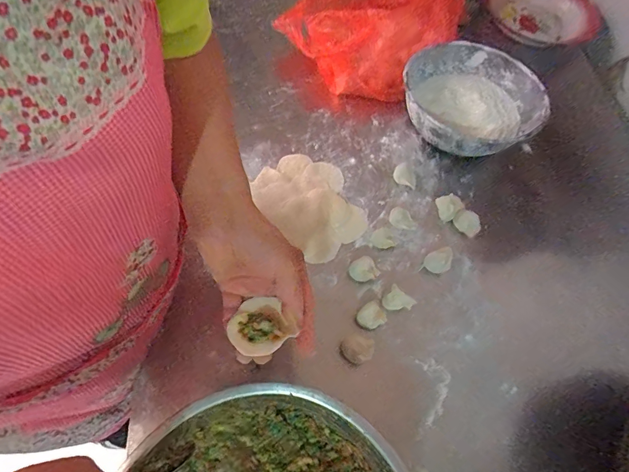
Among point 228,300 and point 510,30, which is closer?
point 228,300

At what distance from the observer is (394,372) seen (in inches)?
19.19

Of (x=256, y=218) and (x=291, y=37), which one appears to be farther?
(x=291, y=37)

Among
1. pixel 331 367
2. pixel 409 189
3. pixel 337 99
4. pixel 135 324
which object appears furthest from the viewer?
pixel 337 99

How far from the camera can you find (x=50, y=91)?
0.173 metres

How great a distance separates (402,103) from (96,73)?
1.852 ft

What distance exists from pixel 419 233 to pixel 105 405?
46.1 centimetres

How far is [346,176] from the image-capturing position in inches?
23.49

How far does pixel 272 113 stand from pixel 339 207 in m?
0.207

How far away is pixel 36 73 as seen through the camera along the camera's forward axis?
167 mm

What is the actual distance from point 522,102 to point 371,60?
0.264 metres

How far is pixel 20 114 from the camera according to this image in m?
0.164

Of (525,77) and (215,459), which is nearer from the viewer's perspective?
(215,459)

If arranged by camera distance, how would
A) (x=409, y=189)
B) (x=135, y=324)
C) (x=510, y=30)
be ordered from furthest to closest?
(x=510, y=30) > (x=409, y=189) > (x=135, y=324)

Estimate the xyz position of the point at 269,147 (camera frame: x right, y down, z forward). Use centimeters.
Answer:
(-7.4, -14.6, 62.1)

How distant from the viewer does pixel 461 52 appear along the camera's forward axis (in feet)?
2.132

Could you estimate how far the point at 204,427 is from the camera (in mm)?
391

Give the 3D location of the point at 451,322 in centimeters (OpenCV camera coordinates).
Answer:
(18.2, 11.4, 50.7)

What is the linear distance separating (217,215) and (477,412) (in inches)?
15.48

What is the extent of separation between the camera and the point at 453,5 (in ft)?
2.009

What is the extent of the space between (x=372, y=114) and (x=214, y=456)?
54.3 centimetres

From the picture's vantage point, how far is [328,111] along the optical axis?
0.650 metres

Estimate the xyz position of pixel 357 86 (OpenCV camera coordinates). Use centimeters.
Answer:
(7.3, -25.5, 65.0)
